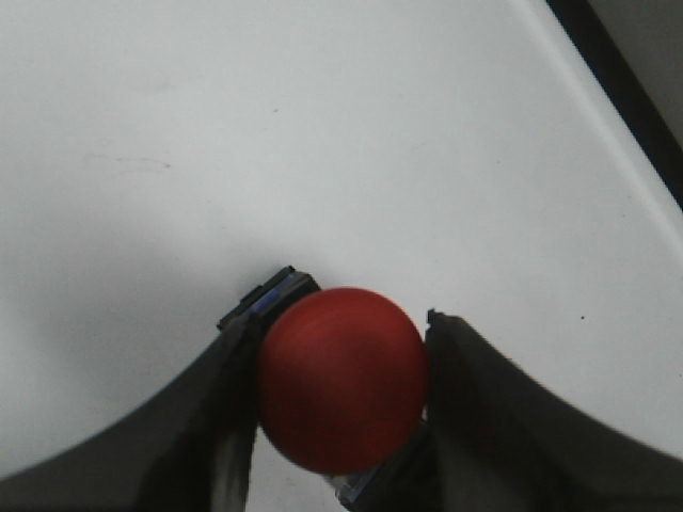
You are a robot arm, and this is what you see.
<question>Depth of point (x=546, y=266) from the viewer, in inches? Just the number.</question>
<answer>8.8</answer>
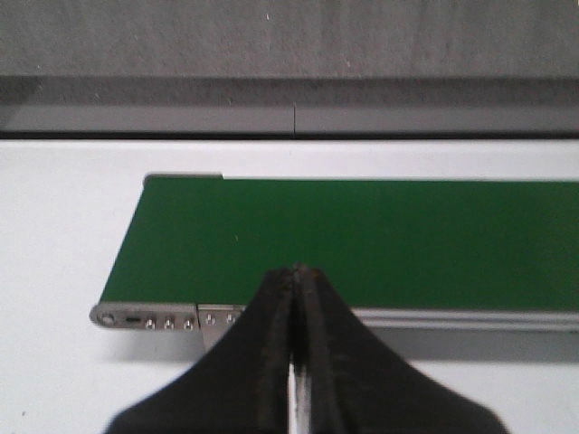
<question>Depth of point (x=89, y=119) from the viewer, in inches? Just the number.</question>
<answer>23.6</answer>
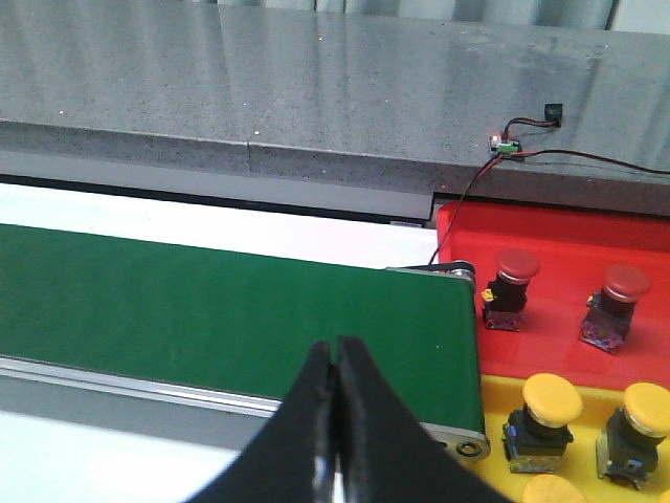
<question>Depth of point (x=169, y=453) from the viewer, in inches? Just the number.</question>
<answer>15.4</answer>
